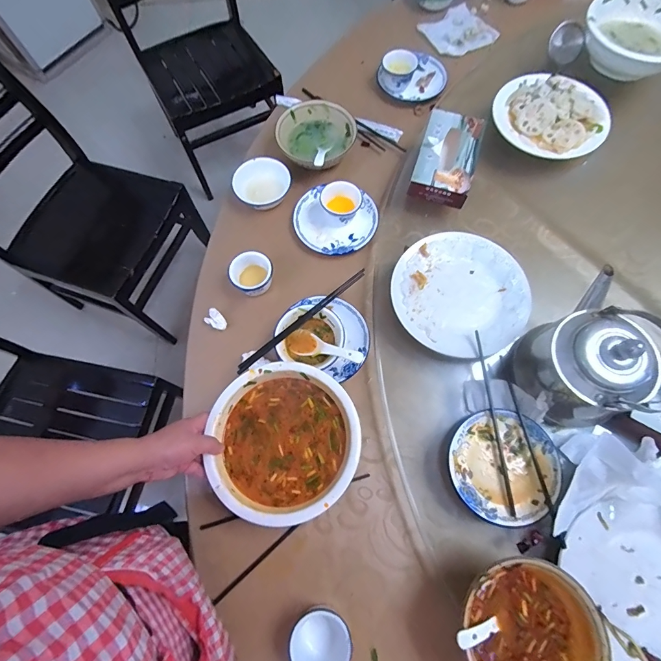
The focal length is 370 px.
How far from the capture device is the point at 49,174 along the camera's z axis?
44.80 inches

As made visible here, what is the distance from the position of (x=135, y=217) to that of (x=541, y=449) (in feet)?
4.787

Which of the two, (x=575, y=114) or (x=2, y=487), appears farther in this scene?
(x=575, y=114)

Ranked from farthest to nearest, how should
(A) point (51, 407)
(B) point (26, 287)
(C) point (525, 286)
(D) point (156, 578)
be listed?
(B) point (26, 287) > (A) point (51, 407) > (C) point (525, 286) > (D) point (156, 578)

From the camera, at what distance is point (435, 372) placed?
24.40 inches

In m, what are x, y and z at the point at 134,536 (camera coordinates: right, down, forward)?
(-0.235, 0.247, 0.441)

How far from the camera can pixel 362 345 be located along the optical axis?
0.628 m

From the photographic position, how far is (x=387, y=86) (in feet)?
2.694

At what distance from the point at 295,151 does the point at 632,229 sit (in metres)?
0.667

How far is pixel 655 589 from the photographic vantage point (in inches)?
18.73

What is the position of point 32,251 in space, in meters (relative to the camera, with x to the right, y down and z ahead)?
(-0.929, -0.246, 1.144)

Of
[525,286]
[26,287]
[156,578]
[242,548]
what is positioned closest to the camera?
[156,578]

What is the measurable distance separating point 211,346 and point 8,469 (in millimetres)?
340

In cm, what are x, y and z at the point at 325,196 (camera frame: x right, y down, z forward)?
(-0.8, -25.2, 69.5)

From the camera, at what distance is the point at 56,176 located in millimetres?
1162

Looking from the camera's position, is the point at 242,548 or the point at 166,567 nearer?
the point at 166,567

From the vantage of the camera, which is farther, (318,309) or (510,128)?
(510,128)

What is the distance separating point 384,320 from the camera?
2.146 ft

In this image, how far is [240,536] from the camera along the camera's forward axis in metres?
0.550

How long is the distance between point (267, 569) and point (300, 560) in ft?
0.158

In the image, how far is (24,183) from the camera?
3.559 ft

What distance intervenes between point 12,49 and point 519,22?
8.216 feet

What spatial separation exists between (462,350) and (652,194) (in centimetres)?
52.4
